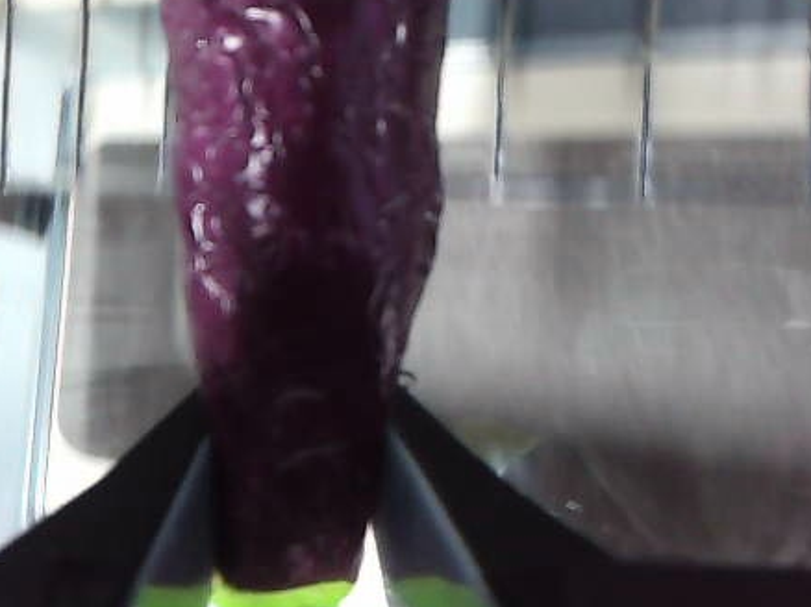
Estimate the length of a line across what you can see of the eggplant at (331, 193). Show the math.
Physical size ≈ 3.1 cm
Edges: (174, 193), (441, 193)
Size in pixels = 441 - 174 = 267 px
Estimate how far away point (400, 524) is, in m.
0.104
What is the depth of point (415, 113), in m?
0.091
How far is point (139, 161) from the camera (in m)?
0.269
